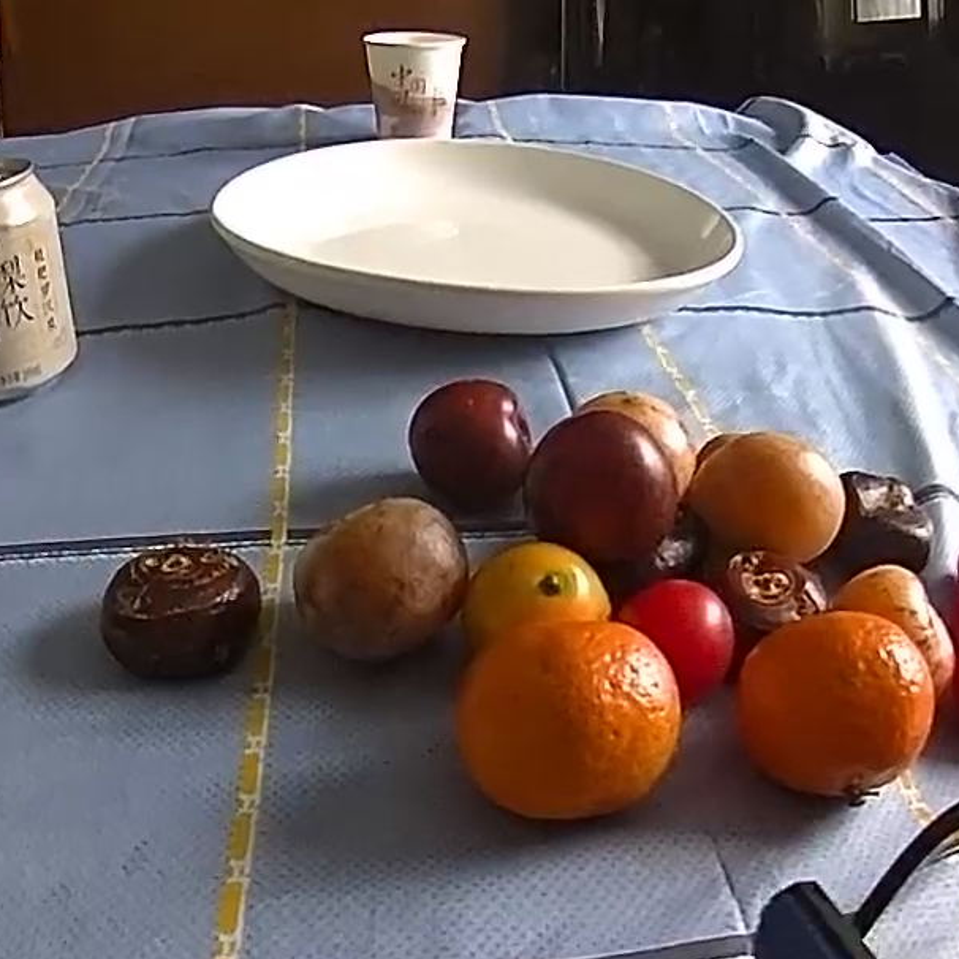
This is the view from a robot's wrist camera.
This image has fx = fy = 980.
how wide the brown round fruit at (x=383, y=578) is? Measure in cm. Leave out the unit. 4.4
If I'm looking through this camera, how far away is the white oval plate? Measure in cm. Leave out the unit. 48.8
